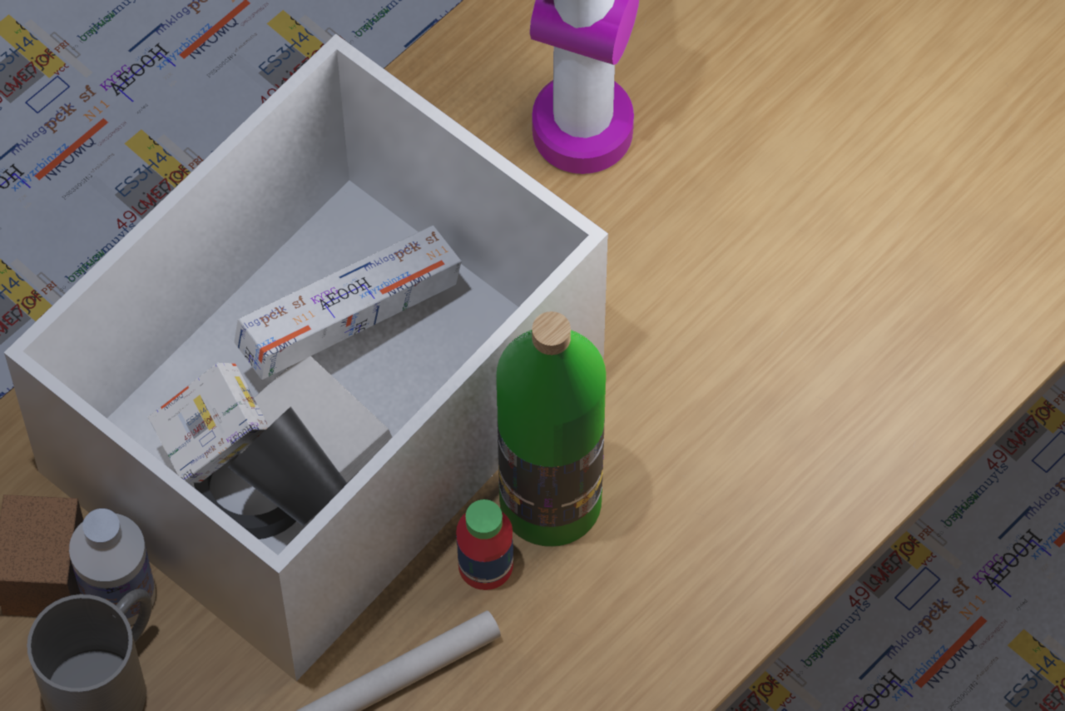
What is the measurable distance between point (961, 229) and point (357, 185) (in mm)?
542

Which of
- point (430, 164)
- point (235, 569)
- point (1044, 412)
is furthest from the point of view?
point (1044, 412)

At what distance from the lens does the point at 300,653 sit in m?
2.910

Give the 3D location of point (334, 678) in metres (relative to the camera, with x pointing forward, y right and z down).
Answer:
(2.946, -0.165, 0.270)

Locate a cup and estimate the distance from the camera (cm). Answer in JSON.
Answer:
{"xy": [289, 468], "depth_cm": 289.6}

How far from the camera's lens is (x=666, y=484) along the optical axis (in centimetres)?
302.9

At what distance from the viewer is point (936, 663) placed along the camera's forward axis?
382.6 cm

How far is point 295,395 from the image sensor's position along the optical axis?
300.2cm

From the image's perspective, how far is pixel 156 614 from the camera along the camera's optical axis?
2.974m

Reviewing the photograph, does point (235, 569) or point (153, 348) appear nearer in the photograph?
point (235, 569)

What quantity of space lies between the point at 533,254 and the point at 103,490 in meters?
0.415

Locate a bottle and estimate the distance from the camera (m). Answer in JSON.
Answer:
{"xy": [111, 559], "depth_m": 2.874}

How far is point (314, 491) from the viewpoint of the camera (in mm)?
2900

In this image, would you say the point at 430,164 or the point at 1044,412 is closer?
the point at 430,164

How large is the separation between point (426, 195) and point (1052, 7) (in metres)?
0.629

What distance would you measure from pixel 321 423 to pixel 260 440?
0.104 meters

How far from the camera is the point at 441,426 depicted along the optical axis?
112.20 inches

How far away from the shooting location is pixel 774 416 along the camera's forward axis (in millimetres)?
3059

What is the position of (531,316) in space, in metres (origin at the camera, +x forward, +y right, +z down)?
(2.864, -0.001, -0.031)
